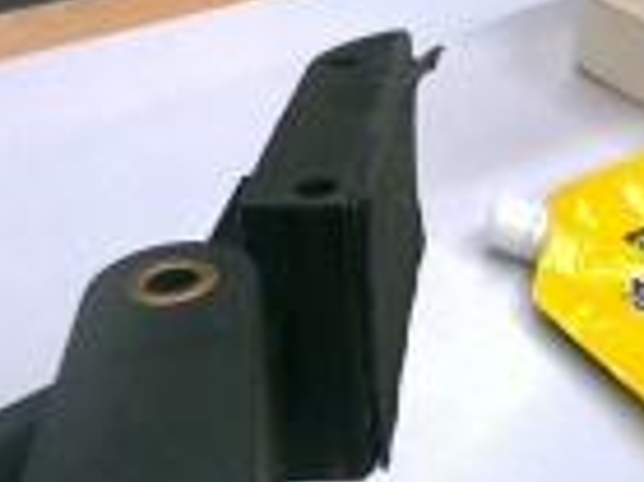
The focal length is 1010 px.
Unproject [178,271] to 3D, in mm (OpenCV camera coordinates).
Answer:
(-10, 2, 81)

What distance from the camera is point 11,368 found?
0.329 meters

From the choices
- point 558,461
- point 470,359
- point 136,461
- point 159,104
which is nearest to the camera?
point 136,461

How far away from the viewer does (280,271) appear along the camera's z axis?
83 mm

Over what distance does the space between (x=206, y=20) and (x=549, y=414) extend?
285 mm

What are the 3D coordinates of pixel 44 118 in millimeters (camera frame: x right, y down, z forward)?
(-109, -51, 436)

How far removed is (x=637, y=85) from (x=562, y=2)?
0.121 meters

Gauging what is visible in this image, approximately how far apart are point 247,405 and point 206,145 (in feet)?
1.218

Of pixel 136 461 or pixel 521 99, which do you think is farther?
pixel 521 99

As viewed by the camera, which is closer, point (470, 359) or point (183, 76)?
point (470, 359)

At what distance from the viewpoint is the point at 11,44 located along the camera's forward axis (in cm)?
49.7

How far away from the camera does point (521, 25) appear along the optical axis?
21.55 inches

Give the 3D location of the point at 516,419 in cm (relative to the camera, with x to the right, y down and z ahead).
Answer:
(6.3, 5.7, 32.2)

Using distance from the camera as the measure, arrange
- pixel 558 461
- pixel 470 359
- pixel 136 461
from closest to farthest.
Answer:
pixel 136 461 < pixel 558 461 < pixel 470 359

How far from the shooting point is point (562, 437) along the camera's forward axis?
317mm

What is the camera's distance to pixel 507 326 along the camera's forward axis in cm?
35.5

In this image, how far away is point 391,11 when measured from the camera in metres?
0.546

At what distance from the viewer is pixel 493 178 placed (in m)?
0.426

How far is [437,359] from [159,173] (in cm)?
14.1

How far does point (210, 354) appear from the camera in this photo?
2.76 inches

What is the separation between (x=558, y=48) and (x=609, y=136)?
87mm

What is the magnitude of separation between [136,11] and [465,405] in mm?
301

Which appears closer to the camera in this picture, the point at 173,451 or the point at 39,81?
the point at 173,451
